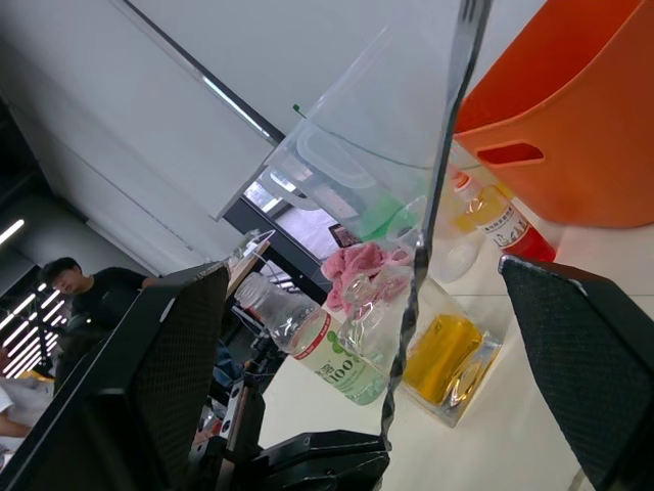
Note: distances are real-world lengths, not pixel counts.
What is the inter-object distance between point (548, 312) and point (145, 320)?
0.255 ft

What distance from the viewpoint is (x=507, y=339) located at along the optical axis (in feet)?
1.204

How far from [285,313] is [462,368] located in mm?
187

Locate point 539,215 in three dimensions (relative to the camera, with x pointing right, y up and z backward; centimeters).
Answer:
(22.0, 2.8, -41.1)

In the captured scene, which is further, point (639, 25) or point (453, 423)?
point (453, 423)

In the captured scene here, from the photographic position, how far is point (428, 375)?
34.2cm

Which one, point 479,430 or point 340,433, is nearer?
point 340,433

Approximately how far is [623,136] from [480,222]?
0.433 feet

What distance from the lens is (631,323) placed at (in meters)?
0.064

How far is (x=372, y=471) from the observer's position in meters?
0.146

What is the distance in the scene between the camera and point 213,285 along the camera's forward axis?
0.089 meters

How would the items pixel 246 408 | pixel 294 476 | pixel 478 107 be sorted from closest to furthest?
pixel 294 476 < pixel 246 408 < pixel 478 107

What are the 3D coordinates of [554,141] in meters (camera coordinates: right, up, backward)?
(0.175, 0.077, -0.303)

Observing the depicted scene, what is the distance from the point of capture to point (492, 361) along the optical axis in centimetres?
35.9

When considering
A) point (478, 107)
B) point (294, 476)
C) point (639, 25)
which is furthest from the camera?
point (478, 107)

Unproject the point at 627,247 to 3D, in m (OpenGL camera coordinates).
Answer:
(0.253, -0.004, -0.330)

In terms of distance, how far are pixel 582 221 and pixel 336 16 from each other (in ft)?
2.334

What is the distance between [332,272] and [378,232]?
113 mm

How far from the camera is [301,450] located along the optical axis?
16.2cm

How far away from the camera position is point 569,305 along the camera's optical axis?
2.92 inches

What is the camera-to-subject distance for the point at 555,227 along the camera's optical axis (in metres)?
0.416

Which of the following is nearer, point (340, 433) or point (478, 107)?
point (340, 433)
